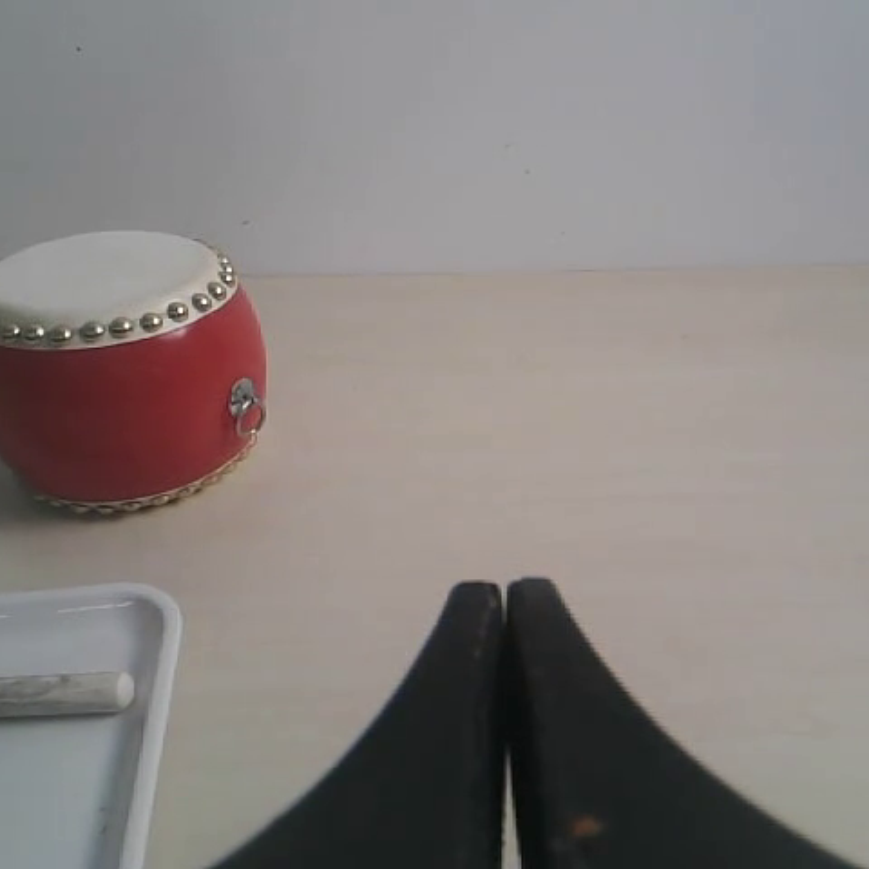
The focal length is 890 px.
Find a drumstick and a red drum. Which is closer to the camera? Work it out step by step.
Drumstick: pixel (64, 692), depth: about 33.4 cm
Red drum: pixel (116, 357), depth: about 38.8 cm
Comparison: 33.4 < 38.8
Answer: drumstick
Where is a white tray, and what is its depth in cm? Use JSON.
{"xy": [40, 792], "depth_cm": 30.7}
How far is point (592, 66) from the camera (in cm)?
62.1
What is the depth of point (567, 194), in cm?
67.1
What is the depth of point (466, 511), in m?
0.443
